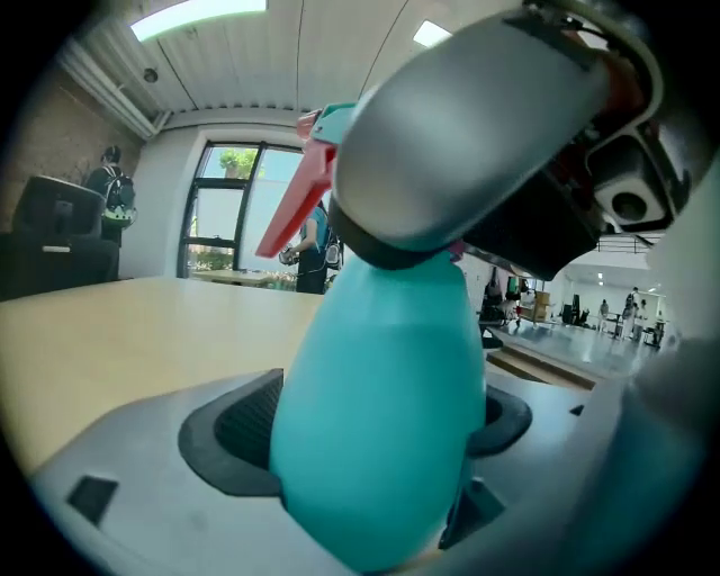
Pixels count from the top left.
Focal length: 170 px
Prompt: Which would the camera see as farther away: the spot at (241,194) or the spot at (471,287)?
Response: the spot at (471,287)

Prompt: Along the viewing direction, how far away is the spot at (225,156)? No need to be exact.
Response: 1.4m

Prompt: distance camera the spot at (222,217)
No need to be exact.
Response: 1.5m

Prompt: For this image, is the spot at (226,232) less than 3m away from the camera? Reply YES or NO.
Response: YES

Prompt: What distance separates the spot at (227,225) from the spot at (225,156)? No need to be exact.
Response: 0.9m

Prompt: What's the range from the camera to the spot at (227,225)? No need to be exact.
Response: 1.6m

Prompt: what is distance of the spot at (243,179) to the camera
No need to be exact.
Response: 1.5m

